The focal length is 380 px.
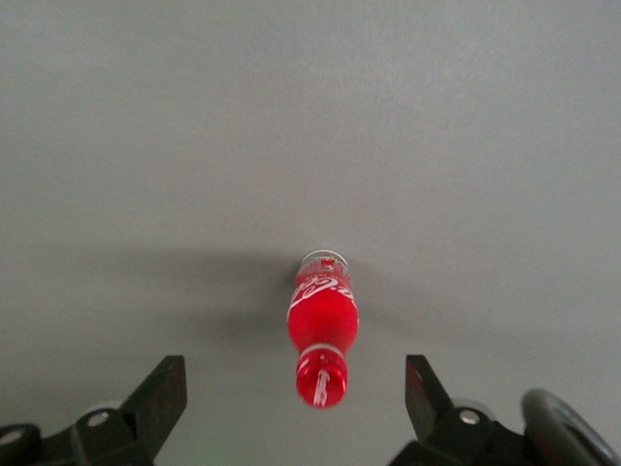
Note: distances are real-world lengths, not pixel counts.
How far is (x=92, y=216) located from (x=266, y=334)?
200 millimetres

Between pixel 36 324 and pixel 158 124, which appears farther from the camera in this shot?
pixel 36 324

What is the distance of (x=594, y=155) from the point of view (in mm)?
334

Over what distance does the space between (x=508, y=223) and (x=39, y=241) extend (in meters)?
0.446

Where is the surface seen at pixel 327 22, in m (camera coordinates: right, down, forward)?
(0.011, -0.177, 0.312)

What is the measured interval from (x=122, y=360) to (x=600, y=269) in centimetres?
48.3

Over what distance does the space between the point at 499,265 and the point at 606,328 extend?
0.133 m

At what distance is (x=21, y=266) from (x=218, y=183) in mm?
214

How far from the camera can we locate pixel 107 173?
341mm

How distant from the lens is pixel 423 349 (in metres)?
0.374

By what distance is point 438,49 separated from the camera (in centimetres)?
31.5

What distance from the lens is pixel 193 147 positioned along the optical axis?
0.336 m

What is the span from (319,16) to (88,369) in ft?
1.338

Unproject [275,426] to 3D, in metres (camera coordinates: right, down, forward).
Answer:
(-0.042, 0.206, 0.396)

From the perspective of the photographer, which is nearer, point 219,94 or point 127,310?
point 219,94

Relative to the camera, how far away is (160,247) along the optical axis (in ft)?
1.166

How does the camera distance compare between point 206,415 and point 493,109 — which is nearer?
point 493,109

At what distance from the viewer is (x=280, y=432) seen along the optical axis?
0.398 metres

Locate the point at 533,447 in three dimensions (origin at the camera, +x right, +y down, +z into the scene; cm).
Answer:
(5.2, 5.1, 8.8)

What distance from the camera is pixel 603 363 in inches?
14.87

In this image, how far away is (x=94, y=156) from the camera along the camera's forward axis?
1.109ft
